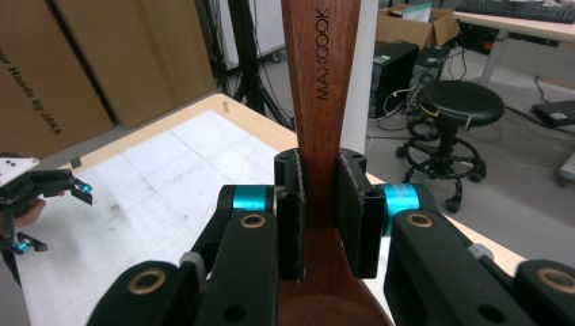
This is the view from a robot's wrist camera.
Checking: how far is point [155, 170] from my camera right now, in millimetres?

651 mm

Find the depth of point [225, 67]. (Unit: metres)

2.022 m

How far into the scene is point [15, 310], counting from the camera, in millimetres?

1018 mm

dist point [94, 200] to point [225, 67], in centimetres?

160.5 cm

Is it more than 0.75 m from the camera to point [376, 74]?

Yep

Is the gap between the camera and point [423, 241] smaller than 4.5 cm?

Nope

